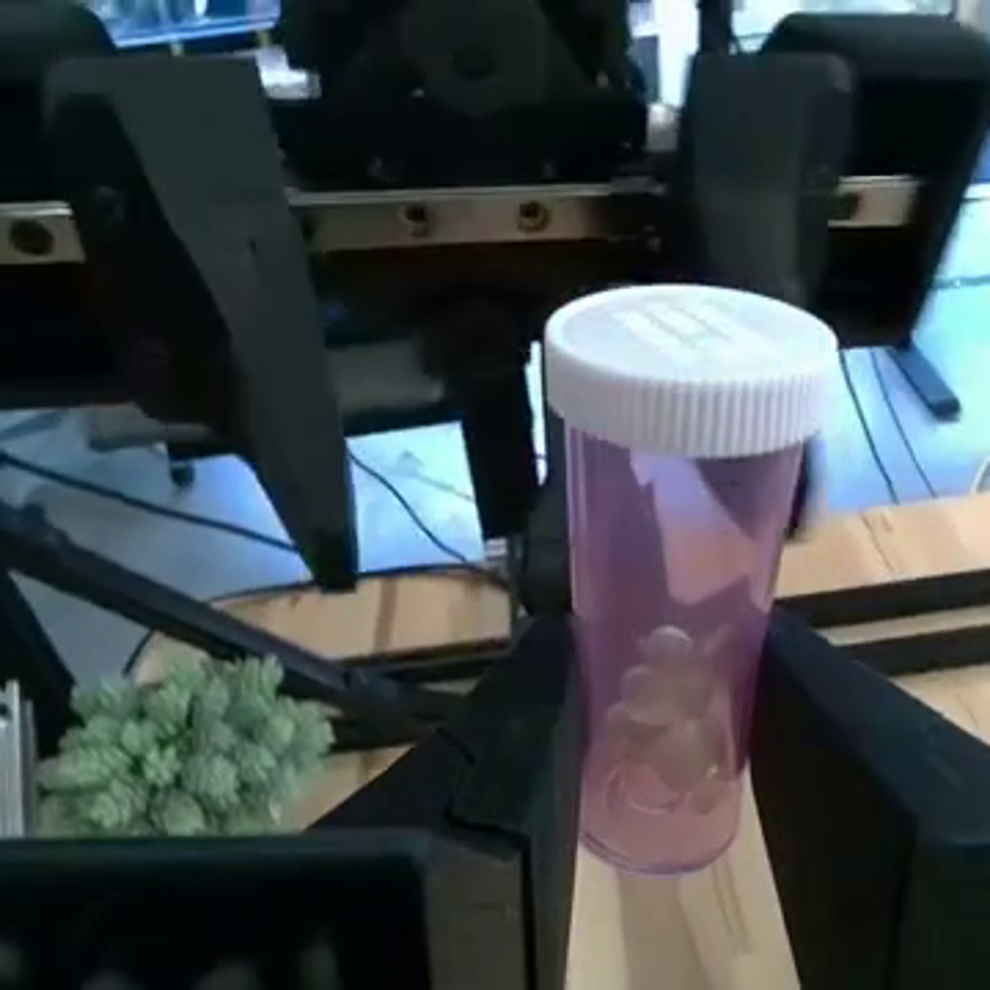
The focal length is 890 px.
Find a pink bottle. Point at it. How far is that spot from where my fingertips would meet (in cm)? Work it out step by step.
Where the fingertips would meet: at (668, 647), depth ≈ 10.9 cm
Pink bottle: at (688, 367), depth ≈ 7.8 cm
Forward = object depth - fingertip depth = 7.8 - 10.9 = -3.1 cm
Right of the fingertips ≈ -0.1 cm
Down from the fingertips ≈ -3.0 cm
Total distance = √(forward² + right² + down²) = √((-3.1)² + (-0.1)² + (-3.0)²) = 4.3 cm
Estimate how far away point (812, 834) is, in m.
0.08
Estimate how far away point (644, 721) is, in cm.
9.7
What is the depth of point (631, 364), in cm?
7.9
